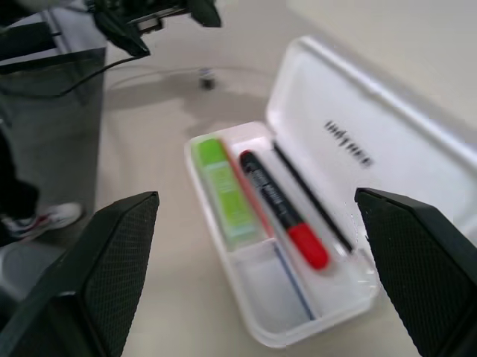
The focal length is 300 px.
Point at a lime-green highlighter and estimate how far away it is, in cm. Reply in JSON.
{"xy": [235, 215], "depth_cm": 22.6}
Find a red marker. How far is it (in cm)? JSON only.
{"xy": [308, 245], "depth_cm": 20.0}
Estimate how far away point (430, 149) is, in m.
0.154
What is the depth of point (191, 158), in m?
0.283
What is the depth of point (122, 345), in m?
0.071
